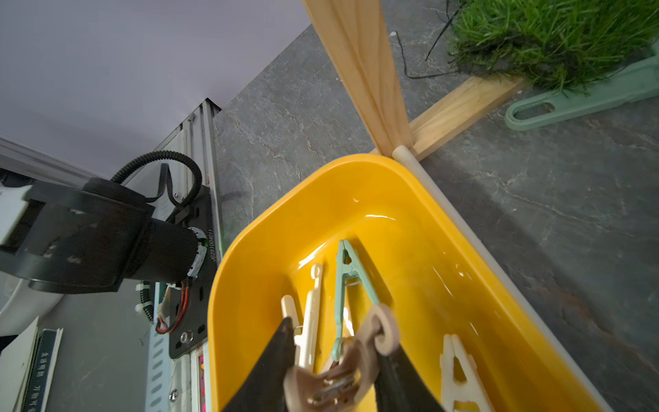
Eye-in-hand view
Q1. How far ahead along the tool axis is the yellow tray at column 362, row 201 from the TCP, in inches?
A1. 4 in

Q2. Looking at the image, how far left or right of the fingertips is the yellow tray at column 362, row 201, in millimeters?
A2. Right: 24 mm

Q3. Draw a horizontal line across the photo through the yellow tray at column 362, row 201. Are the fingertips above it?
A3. No

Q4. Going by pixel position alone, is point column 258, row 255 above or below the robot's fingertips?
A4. Above

